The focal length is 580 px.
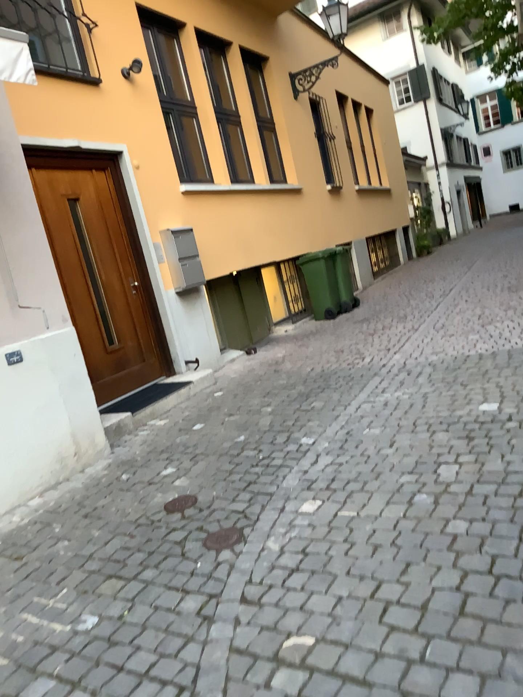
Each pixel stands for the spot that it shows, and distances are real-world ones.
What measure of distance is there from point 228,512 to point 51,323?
6.19ft

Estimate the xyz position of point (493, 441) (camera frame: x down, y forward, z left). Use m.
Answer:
(0.53, 3.06, -1.23)

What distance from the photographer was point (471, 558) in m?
2.14

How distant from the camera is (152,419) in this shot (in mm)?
4984

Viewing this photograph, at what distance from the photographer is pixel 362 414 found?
162 inches

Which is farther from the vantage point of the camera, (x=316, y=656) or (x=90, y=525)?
(x=90, y=525)

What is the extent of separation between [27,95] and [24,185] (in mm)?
1444

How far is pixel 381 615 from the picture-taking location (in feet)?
6.43

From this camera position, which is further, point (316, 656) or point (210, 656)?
point (210, 656)

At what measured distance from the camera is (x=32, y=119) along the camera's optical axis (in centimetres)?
495

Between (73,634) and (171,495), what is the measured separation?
116 cm

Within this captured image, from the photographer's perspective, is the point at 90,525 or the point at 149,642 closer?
the point at 149,642

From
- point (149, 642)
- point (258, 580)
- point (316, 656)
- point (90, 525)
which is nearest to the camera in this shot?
point (316, 656)

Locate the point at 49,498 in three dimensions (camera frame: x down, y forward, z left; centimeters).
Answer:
(99, 362, 132)

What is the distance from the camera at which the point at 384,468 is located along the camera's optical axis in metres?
3.11

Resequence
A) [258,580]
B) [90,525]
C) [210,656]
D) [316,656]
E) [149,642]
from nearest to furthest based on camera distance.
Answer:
1. [316,656]
2. [210,656]
3. [149,642]
4. [258,580]
5. [90,525]

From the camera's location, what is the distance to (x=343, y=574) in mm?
2244

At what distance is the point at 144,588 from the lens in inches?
97.0

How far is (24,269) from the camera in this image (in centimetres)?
388

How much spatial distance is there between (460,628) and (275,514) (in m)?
1.22

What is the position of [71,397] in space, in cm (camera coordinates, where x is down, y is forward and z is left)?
(40, 407, 133)

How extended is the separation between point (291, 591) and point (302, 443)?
1.62 m

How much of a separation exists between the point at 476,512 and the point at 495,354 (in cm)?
250
